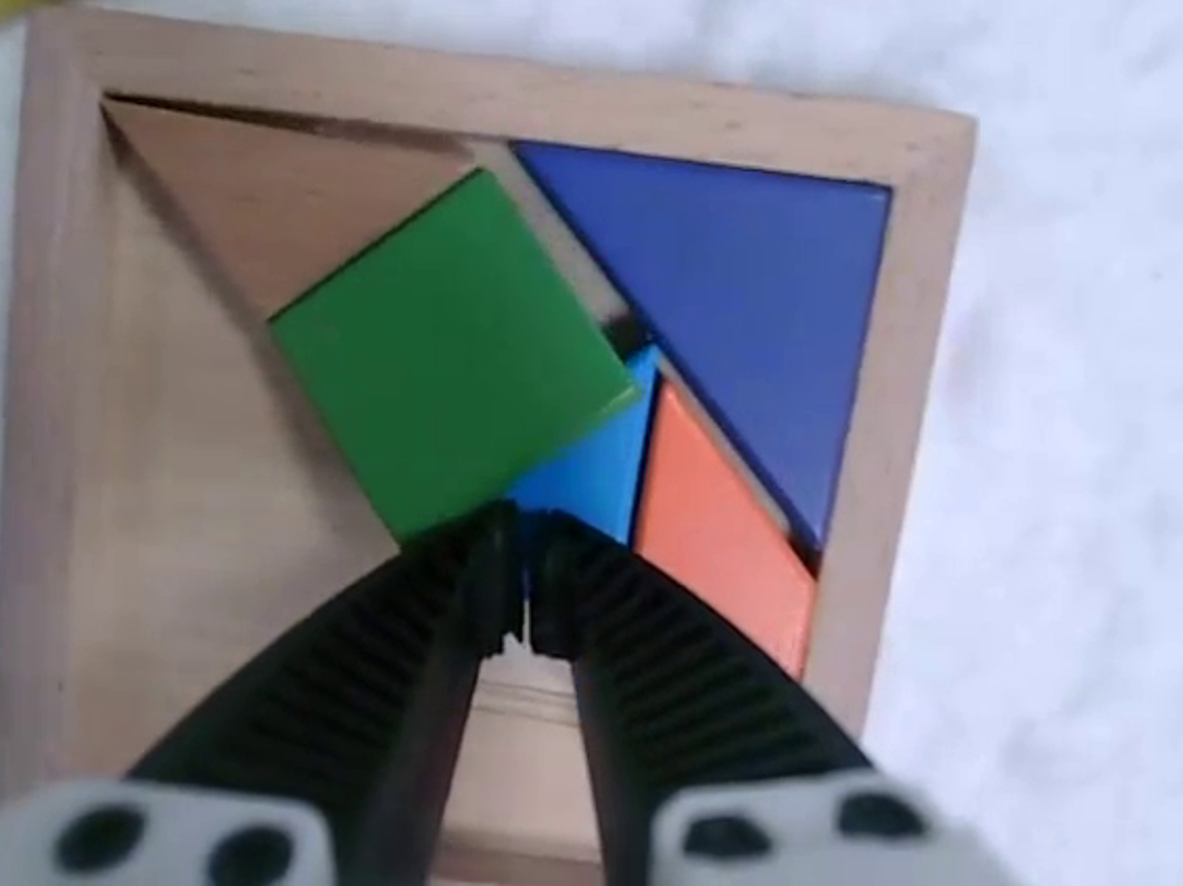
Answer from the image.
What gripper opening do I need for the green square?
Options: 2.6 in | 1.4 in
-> 1.4 in
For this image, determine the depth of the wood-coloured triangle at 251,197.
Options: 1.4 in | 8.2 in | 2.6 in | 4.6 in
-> 4.6 in
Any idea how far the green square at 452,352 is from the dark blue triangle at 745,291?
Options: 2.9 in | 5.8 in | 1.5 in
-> 1.5 in
